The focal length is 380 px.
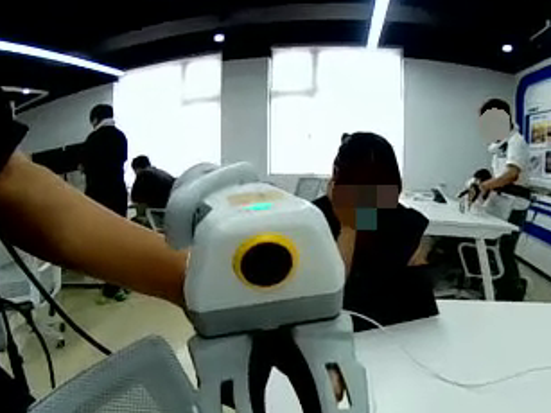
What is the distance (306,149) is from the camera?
4.77 metres

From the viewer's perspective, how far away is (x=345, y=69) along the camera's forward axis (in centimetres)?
458.3

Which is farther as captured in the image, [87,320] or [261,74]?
[261,74]

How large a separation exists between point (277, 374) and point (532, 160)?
4.46 m

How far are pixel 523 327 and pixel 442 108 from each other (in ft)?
14.22

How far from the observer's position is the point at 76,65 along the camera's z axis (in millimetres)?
4664

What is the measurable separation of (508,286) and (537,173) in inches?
82.86

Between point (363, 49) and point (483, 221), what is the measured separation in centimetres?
321.3

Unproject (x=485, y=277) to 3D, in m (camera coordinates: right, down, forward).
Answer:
(1.262, 0.378, 2.005)

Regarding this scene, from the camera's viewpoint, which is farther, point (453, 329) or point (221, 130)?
point (221, 130)

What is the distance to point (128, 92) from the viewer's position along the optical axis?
5.14 meters

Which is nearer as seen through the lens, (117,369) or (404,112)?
(117,369)

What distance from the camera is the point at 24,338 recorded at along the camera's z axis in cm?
222.5

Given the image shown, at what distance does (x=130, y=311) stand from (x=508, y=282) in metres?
2.91

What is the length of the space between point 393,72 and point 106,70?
12.701ft

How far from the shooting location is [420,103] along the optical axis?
441.4 centimetres

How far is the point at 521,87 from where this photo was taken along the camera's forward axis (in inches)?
156.12

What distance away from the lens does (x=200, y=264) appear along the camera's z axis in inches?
6.38

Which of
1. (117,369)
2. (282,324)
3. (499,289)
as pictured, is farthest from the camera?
(499,289)

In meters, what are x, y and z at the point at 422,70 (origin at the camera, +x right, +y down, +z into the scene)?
(1.772, -1.823, 4.383)

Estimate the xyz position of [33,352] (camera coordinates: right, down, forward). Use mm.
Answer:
(-1666, 844, 2031)

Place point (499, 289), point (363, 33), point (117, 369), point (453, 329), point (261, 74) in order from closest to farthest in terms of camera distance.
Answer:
point (117, 369) → point (453, 329) → point (499, 289) → point (363, 33) → point (261, 74)

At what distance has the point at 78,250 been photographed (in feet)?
0.91
